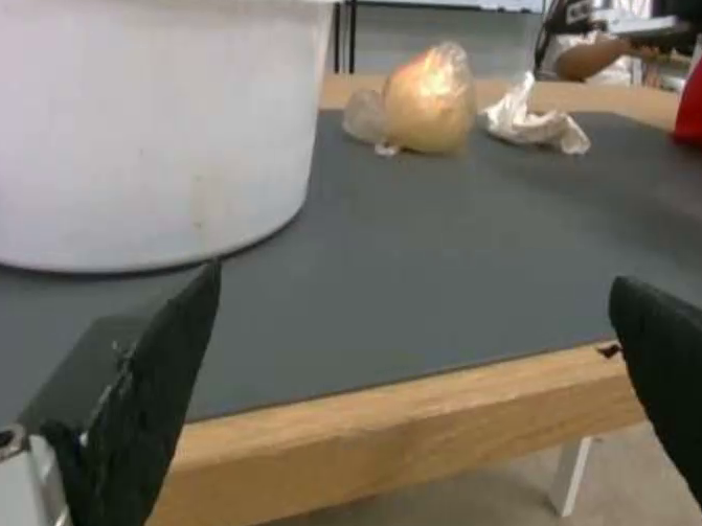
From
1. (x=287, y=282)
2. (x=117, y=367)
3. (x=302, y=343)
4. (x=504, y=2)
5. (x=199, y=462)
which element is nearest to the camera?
(x=117, y=367)

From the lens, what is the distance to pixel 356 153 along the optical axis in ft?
1.352

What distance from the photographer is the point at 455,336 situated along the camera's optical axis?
0.210 m

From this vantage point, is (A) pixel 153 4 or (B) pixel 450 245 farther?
(B) pixel 450 245

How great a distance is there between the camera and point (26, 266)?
219 millimetres

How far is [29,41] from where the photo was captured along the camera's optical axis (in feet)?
0.585

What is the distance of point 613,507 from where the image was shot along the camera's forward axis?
1267 mm

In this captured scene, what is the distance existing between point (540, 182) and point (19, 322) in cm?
33.5

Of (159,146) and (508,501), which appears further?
(508,501)

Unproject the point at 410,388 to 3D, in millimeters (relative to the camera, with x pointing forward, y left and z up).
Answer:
(185, -22, -35)

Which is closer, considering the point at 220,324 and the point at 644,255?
the point at 220,324

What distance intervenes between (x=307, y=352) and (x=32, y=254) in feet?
0.398

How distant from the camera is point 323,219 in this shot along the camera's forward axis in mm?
297

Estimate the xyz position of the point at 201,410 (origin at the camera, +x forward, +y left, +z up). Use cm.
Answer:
(16.7, 4.9, -3.6)

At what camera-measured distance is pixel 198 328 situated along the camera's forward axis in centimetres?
11.5

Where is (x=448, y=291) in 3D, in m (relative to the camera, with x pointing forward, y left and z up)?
(0.238, -0.046, -0.010)

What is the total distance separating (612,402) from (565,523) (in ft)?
3.881

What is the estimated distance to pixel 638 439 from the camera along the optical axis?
4.849ft

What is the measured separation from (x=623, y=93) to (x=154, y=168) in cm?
86.8

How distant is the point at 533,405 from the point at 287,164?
0.144m

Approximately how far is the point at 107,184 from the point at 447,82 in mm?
287

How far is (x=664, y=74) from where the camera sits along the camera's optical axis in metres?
1.638

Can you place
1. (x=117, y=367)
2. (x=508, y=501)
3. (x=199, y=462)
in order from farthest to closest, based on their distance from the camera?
1. (x=508, y=501)
2. (x=199, y=462)
3. (x=117, y=367)
